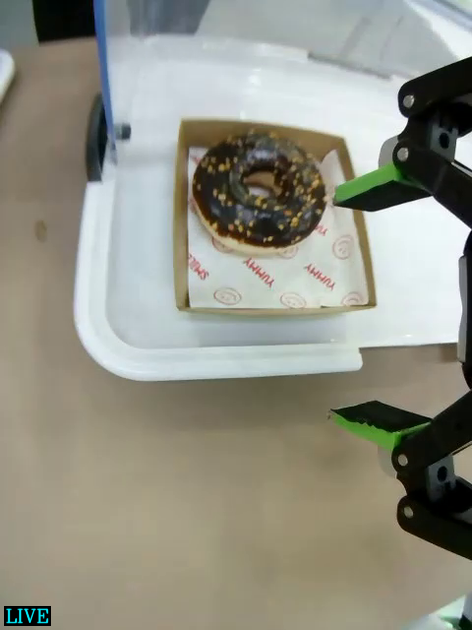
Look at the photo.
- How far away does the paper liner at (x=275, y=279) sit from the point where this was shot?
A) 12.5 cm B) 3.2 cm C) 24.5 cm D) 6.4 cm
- C)
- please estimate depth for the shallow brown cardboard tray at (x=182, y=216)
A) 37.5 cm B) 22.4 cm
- B)
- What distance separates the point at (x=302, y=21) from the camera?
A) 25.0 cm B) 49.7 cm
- A)
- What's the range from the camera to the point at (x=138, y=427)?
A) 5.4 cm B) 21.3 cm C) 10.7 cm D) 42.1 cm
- B)
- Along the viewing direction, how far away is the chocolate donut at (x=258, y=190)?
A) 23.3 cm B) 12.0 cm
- A)
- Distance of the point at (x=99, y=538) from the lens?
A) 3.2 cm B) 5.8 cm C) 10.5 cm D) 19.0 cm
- D)
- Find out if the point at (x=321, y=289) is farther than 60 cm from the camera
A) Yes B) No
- B)
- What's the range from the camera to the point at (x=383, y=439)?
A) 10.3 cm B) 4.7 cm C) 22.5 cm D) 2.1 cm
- A)
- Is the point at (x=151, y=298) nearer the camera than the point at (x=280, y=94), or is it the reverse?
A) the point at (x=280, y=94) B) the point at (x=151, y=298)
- B)
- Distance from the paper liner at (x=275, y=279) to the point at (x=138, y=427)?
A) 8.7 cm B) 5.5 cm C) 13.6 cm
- C)
